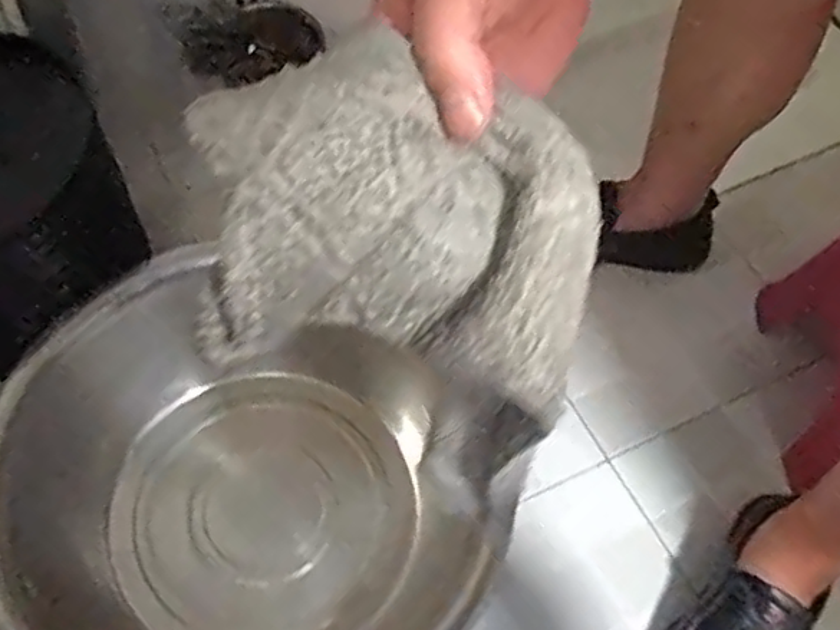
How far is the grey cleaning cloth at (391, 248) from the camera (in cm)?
29.3
